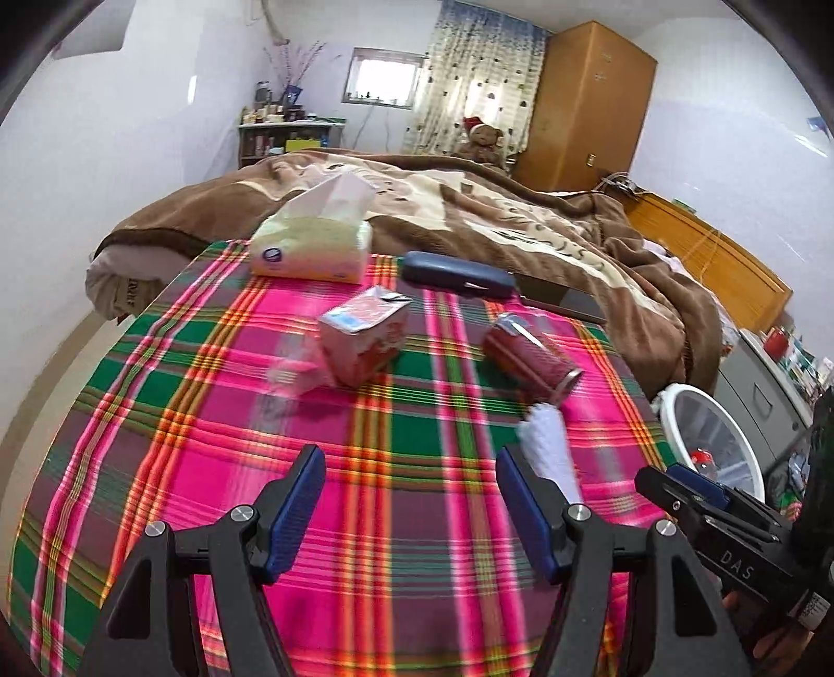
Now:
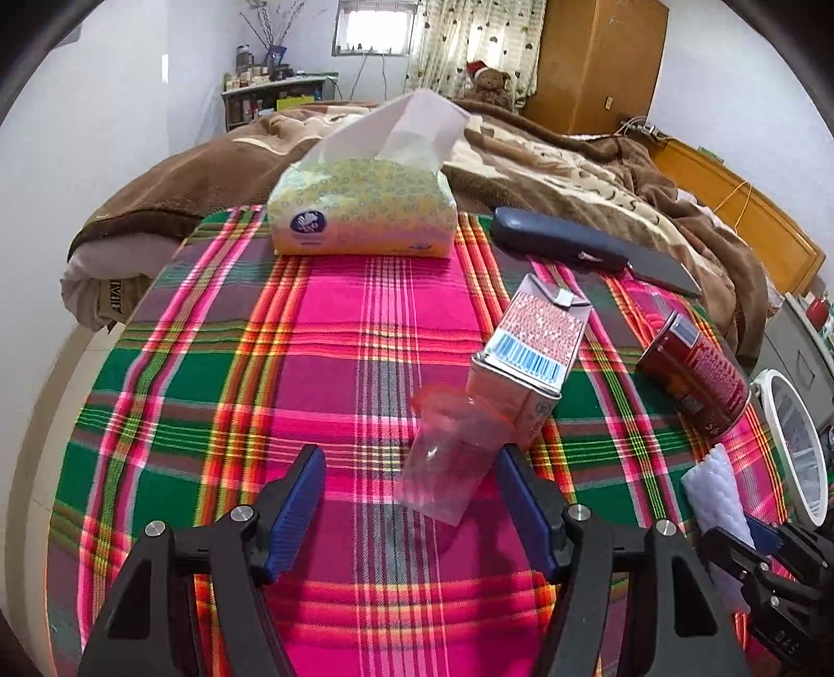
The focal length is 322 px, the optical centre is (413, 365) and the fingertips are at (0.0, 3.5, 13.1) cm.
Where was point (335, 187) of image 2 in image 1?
[291, 234]
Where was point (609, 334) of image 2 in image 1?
[467, 336]
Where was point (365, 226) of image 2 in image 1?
[306, 260]
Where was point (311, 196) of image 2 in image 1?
[276, 239]
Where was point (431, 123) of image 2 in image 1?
[355, 193]
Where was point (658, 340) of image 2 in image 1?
[489, 332]
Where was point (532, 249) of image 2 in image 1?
[427, 281]
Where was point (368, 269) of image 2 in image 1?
[307, 288]
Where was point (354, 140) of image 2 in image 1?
[306, 203]
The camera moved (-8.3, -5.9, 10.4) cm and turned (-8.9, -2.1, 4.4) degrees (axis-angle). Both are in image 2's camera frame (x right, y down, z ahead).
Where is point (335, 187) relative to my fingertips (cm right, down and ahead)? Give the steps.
In image 1: (291, 234)
Lens distortion: too large to triangulate
Estimated depth ≈ 19.1 cm
Right of the camera ≈ -5.3 cm
Down from the camera ≈ -12.2 cm
From the fingertips = (right, down, depth) − fingertips = (-5.3, -12.2, 19.1) − (0.0, 3.5, 13.1) = (-5.3, -15.7, 6.0) cm
Would closing now pinch that exact spot? no
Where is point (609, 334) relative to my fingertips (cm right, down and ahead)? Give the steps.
In image 1: (467, 336)
Lens distortion: too large to triangulate
Estimated depth ≈ 20.5 cm
Right of the camera ≈ 14.5 cm
Down from the camera ≈ -2.3 cm
From the fingertips = (right, down, depth) − fingertips = (14.5, -2.3, 20.5) − (0.0, 3.5, 13.1) = (14.5, -5.8, 7.4) cm
Would closing now pinch that exact spot? no
